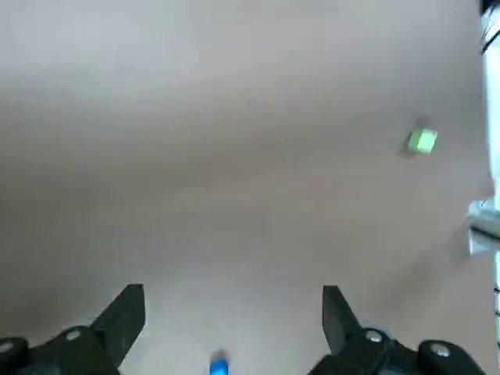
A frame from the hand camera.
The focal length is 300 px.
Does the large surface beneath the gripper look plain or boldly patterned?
Plain, with soft shading
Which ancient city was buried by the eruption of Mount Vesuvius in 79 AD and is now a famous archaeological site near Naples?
Pompeii
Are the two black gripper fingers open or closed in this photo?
Open
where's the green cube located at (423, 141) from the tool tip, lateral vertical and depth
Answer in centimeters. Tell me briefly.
21.8 centimeters to the right, 8.5 centimeters up and 23.6 centimeters forward in the hand's frame.
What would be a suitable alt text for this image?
A robot's black gripper reaches over a plain surface with two small colored blocks on it.
